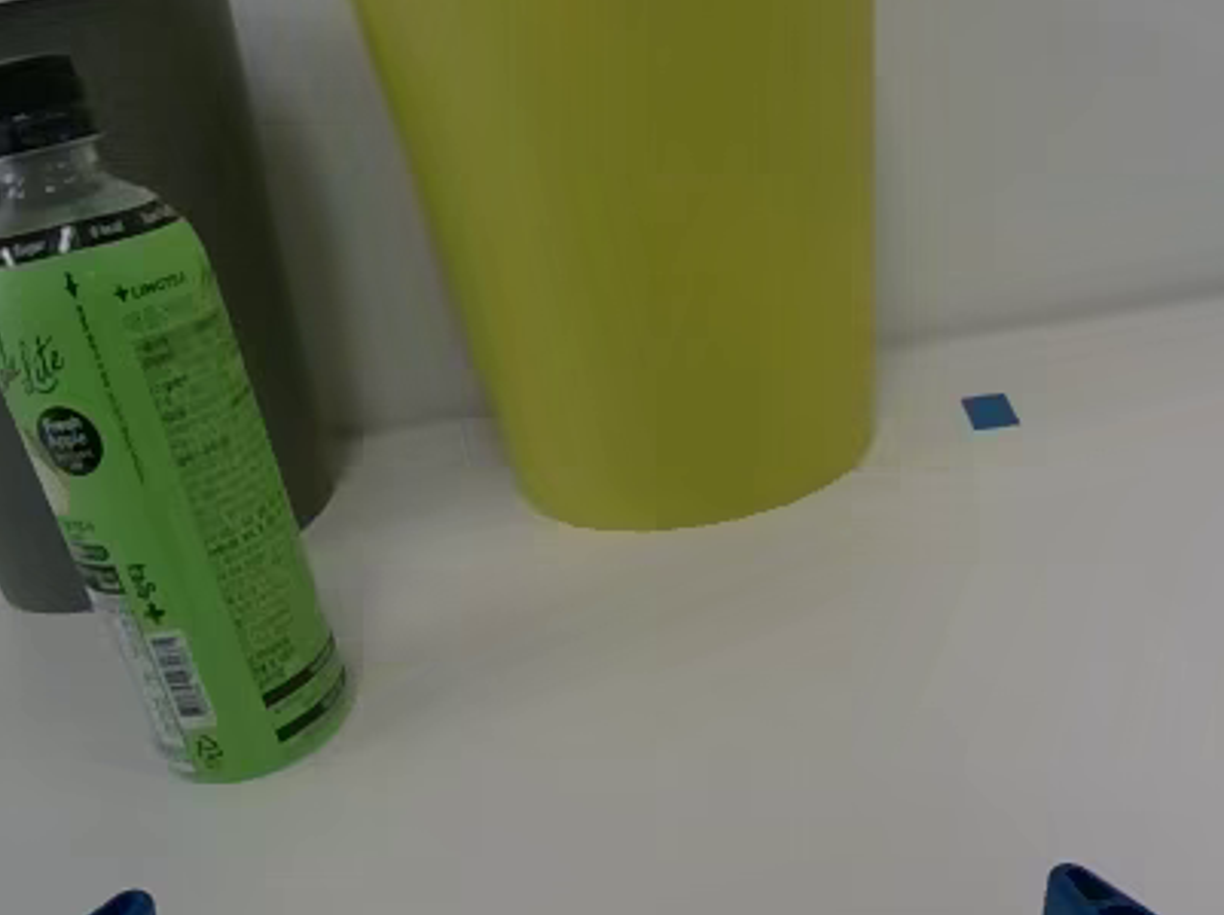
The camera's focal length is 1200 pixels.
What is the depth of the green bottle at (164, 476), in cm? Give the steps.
Actual size ≈ 20.6 cm
Edges: (0, 66), (280, 765)
Size in the image = √((280 − 0)² + (765 − 66)²) = 753 px
Depth = focal length × actual size / size in the image = 1200 × 20.6 / 753 = 32.8 cm
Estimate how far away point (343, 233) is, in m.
0.605
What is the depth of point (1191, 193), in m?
0.574
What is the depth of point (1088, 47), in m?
0.545
